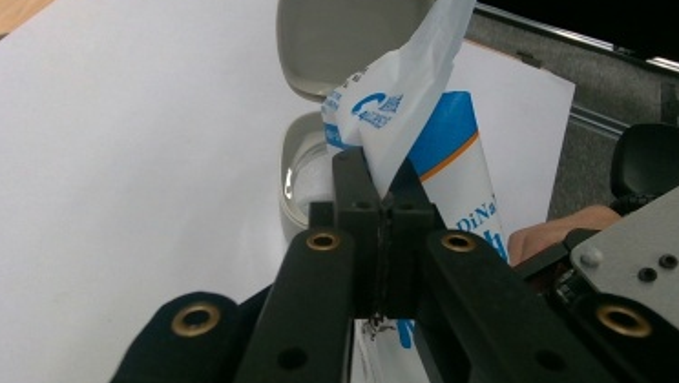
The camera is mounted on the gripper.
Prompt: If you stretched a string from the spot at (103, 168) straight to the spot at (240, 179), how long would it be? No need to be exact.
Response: 0.11 metres.

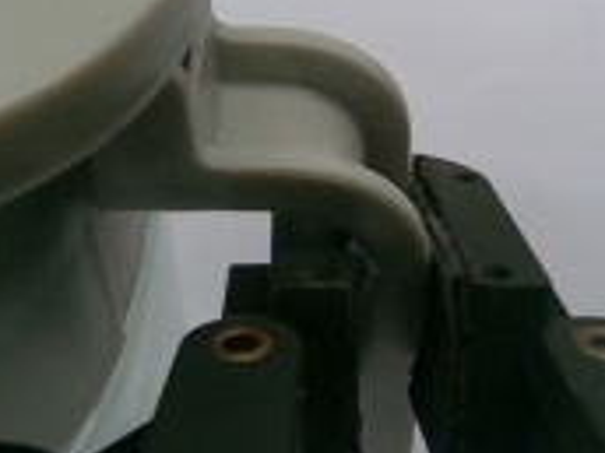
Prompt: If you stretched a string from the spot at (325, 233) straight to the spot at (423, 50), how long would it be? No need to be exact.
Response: 0.20 metres.

